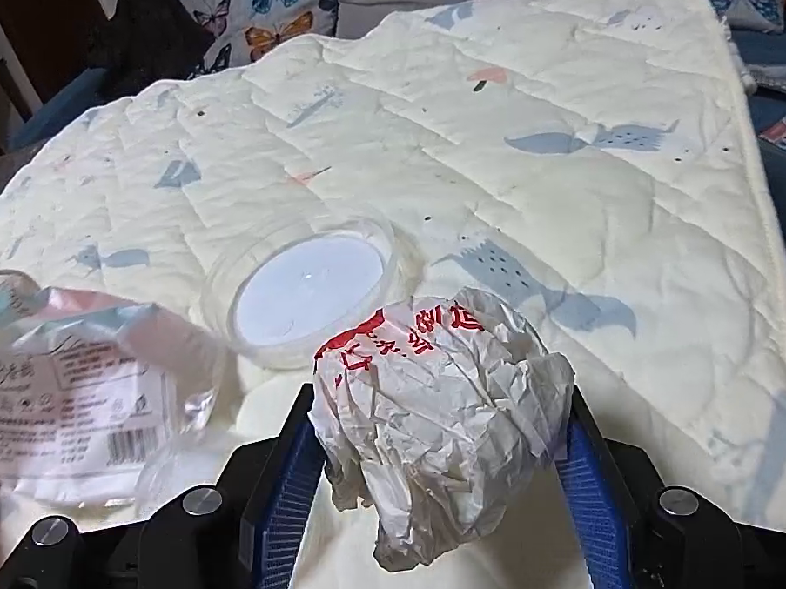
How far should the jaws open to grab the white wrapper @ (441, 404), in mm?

54

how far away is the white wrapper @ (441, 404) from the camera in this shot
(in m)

0.103

